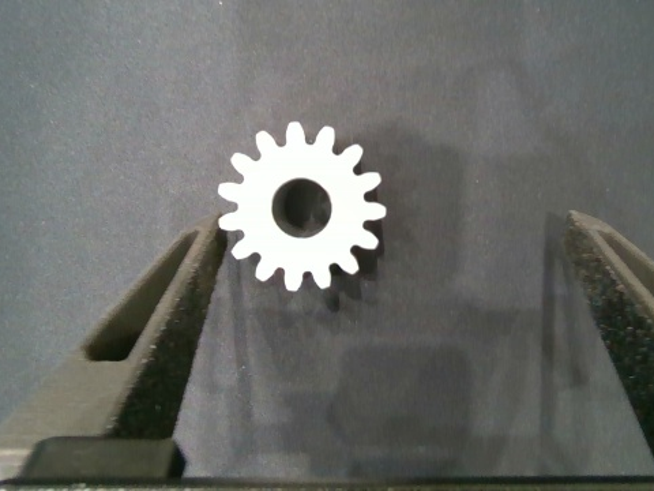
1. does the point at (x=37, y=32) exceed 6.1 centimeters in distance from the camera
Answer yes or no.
Yes.
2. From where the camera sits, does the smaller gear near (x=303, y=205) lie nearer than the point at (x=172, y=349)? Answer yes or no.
No.
